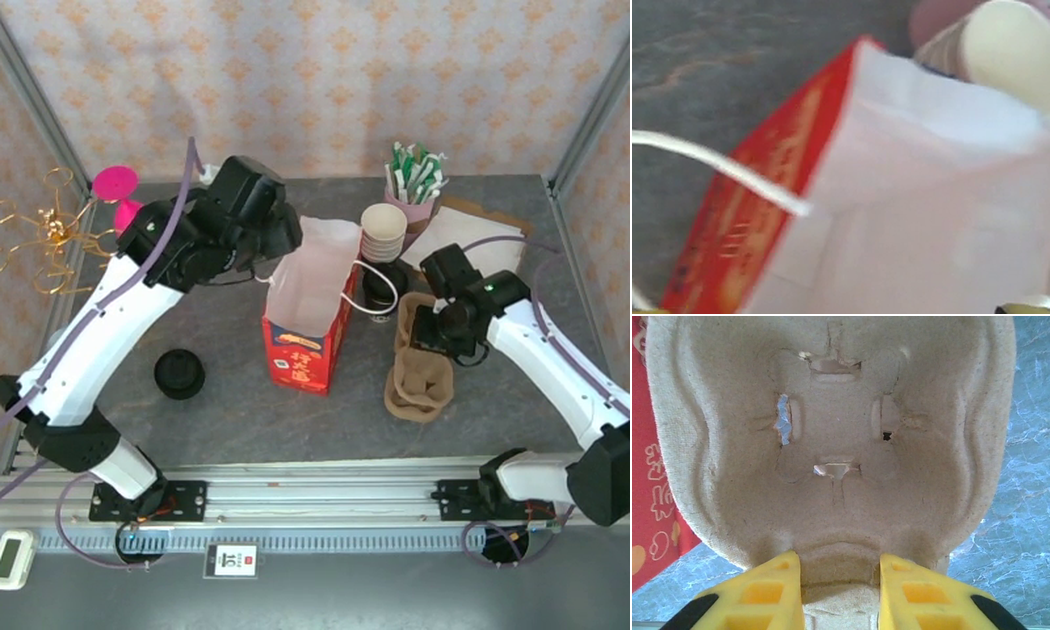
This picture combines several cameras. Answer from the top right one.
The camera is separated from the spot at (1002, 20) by 37.0 cm.
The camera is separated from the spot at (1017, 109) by 24.3 cm.
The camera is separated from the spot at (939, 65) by 37.9 cm.
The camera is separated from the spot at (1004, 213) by 26.5 cm.
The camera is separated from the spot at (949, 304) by 27.8 cm.
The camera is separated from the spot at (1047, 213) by 24.0 cm.
